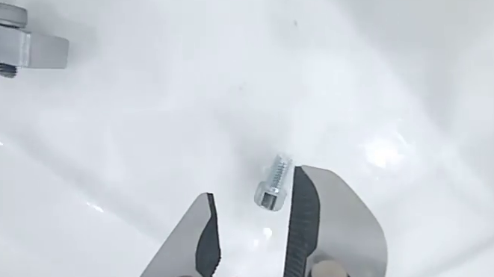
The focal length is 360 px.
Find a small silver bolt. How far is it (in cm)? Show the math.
Pixel: (272, 182)
Edges: (264, 208), (288, 156)
Span in pixels = √((288 − 264)² + (208 − 156)²) = 57 px
Real span ≈ 2.5 cm
Depth = focal length × real span / span in pixels = 360 × 2.5 / 57 = 15.8 cm
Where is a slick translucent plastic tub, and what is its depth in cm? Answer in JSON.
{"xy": [435, 48], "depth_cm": 12.4}
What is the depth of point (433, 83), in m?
0.132
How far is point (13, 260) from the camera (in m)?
0.197
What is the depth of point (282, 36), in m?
0.125
